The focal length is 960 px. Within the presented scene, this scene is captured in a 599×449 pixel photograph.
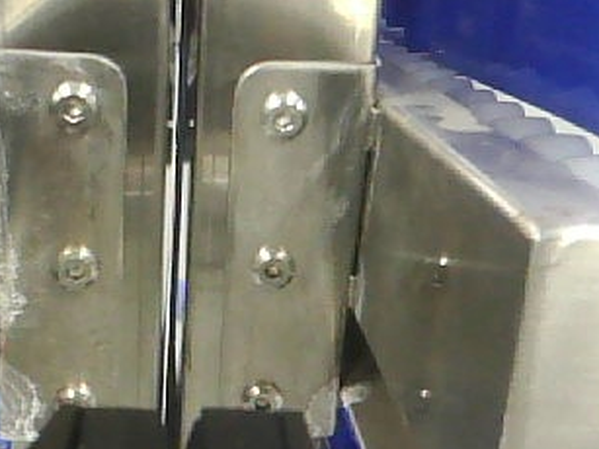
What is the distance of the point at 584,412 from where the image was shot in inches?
6.23

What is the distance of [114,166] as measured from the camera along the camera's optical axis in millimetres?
262

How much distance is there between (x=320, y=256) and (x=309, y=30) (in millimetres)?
66

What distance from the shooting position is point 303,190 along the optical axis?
0.276 m

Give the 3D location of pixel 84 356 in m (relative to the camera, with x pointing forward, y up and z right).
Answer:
(0.281, -0.039, -0.064)

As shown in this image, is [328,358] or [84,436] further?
[328,358]

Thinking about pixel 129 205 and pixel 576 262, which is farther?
pixel 129 205

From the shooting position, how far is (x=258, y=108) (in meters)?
0.264

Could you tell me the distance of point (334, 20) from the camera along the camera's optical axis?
25.9 centimetres

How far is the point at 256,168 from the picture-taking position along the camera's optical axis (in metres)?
0.271

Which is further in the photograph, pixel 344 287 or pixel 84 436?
pixel 344 287

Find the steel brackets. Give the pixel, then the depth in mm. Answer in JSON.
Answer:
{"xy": [69, 233], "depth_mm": 268}

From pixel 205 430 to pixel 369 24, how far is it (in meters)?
0.182

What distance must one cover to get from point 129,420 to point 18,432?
20.2 cm

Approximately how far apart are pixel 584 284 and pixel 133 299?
6.01 inches

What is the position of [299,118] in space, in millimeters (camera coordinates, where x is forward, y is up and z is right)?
(265, 29, 0)

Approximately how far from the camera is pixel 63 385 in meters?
0.283

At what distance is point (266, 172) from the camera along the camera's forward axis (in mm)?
272
